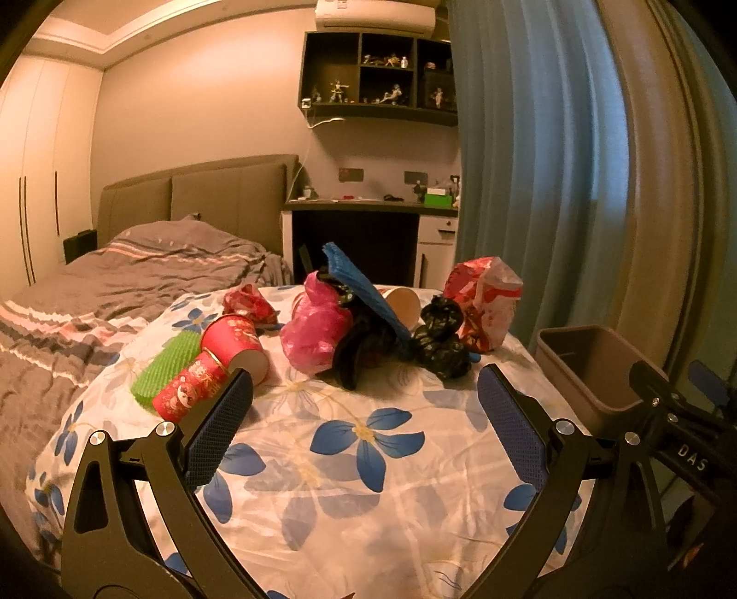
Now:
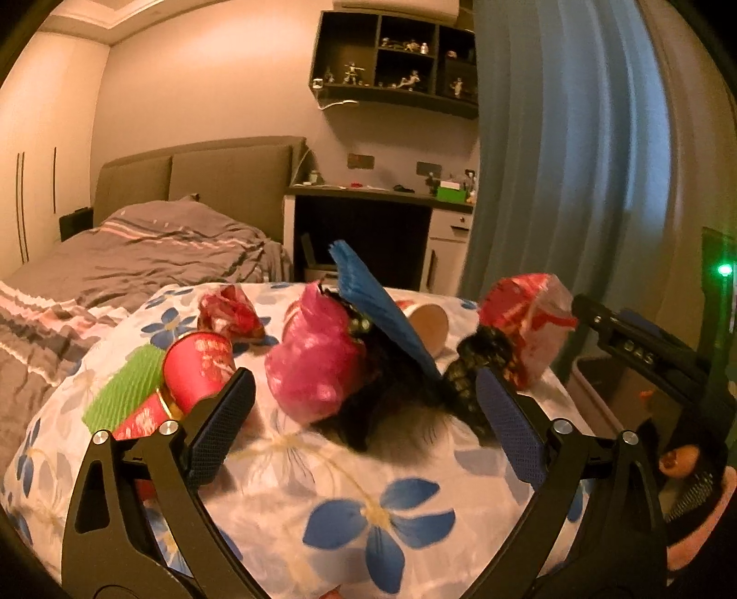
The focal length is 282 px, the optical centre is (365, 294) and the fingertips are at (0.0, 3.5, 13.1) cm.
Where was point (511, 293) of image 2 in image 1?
[465, 275]
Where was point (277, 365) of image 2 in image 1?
[289, 335]
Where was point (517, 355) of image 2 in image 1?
[477, 324]
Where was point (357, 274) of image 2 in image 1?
[341, 262]
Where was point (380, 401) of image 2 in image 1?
[361, 345]
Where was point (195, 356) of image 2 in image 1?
[228, 329]
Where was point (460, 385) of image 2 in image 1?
[424, 341]
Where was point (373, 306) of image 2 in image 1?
[352, 280]
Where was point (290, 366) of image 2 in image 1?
[299, 331]
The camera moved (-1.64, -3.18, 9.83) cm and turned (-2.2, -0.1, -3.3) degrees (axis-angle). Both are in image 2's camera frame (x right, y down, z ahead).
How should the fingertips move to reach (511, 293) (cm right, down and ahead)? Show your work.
Match in image 1: (465, 275)
Lens distortion: too large to triangulate
Depth by eye ~ 26.5 cm
Right of the camera ~ 15.2 cm
Down from the camera ~ -0.1 cm
From the fingertips = (right, down, depth) - fingertips = (15.2, -0.1, 26.5) - (0.0, 3.5, 13.1) = (15.2, -3.6, 13.4) cm
Between the fingers? no
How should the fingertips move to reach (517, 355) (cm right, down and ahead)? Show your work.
Match in image 1: (477, 324)
Lens distortion: too large to triangulate
Depth by eye ~ 28.5 cm
Right of the camera ~ 17.4 cm
Down from the camera ~ 7.0 cm
From the fingertips = (right, down, depth) - fingertips = (17.4, 7.0, 28.5) - (0.0, 3.5, 13.1) = (17.4, 3.5, 15.4) cm
Between the fingers? no
